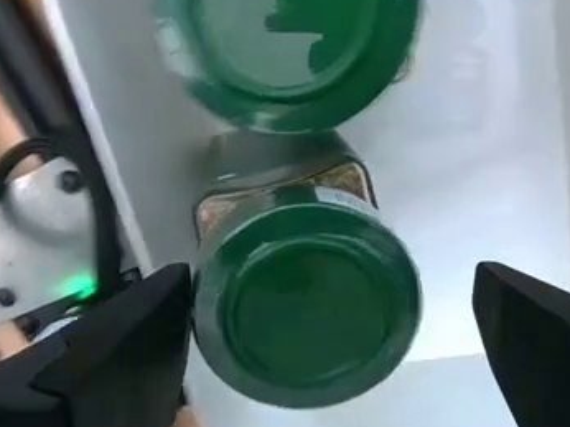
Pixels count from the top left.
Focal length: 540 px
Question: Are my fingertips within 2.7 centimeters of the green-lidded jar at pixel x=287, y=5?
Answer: No

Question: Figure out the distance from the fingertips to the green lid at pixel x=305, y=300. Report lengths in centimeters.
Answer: 1.8 centimeters

